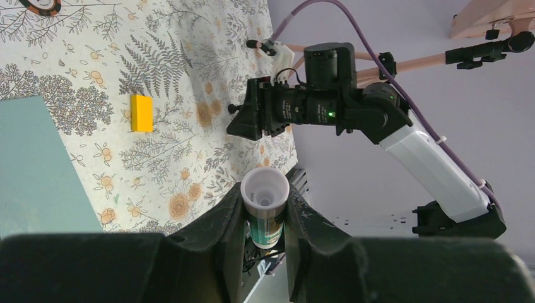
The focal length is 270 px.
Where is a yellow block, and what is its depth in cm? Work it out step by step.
Pixel: (142, 102)
Opposite edges: (142, 96), (142, 131)
Size in the image = 131 - 96 = 35 px
True size ~ 4.9 cm
Depth = focal length * true size / size in the image = 270 * 4.9 / 35 = 37.8 cm
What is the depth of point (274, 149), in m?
0.74
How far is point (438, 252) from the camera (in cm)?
3.2
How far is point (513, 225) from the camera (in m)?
0.70
